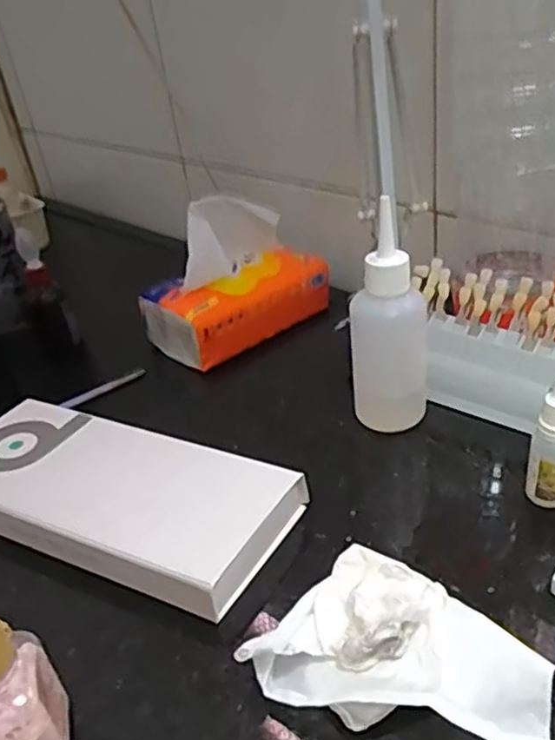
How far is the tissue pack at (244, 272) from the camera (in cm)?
69.3
